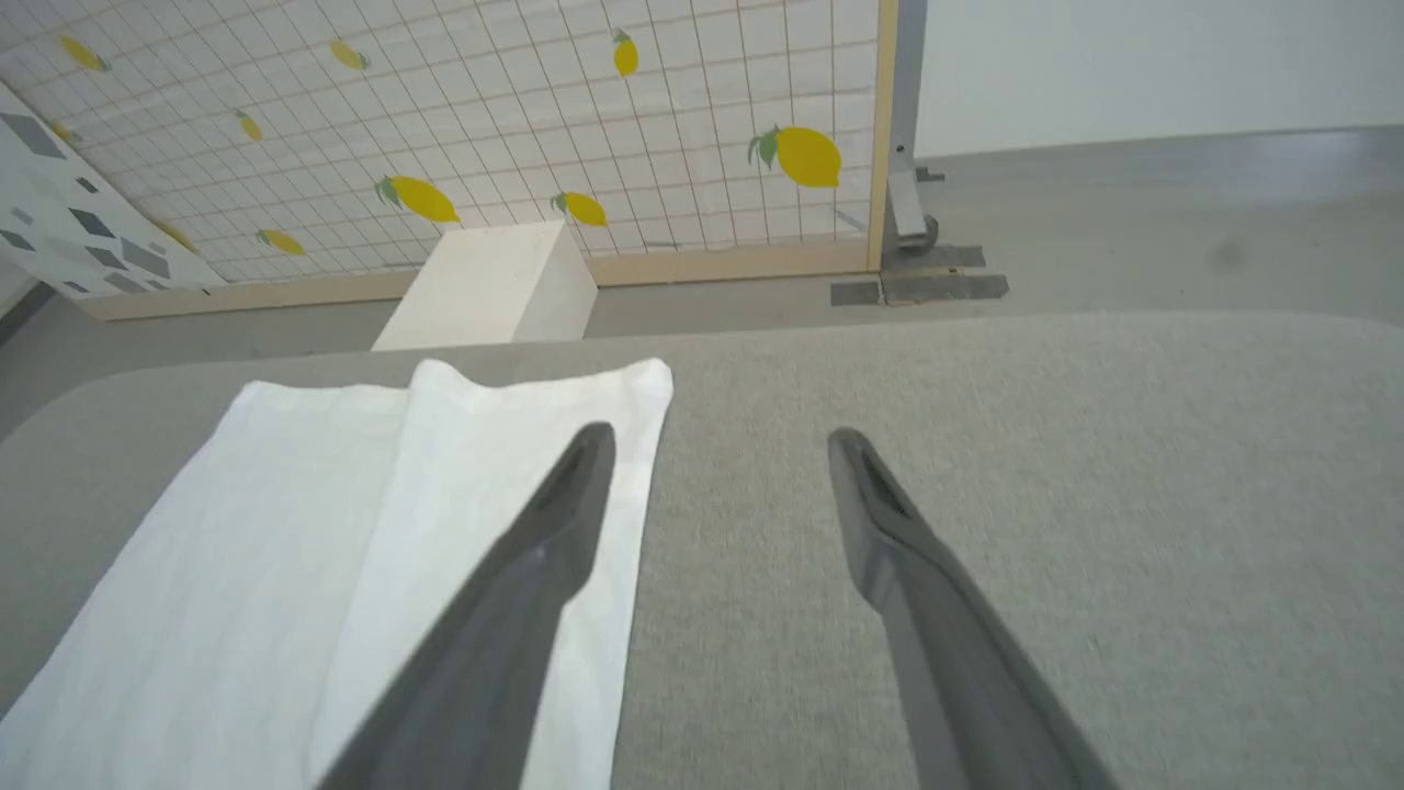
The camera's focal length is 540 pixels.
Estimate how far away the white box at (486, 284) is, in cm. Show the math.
True size ≈ 27.8 cm
Endpoints: (409, 289), (592, 278)
Size in the image = √((592 − 409)² + (289 − 278)²) = 183 px
Depth = focal length × true size ÷ size in the image = 540 × 27.8 ÷ 183 = 82.0 cm
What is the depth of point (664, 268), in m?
0.89
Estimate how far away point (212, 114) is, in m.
0.76
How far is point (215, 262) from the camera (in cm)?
103.8
